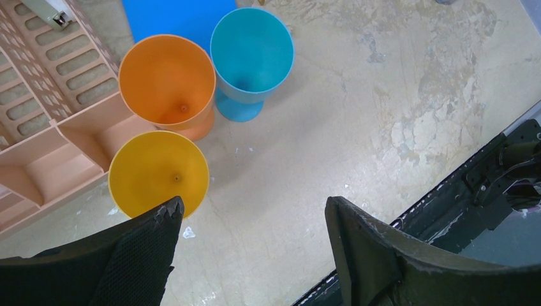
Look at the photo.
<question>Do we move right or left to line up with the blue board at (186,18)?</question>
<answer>Left, judging by the image.</answer>
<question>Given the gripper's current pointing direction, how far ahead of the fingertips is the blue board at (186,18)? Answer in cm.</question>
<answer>34.3 centimeters in the pointing direction.</answer>
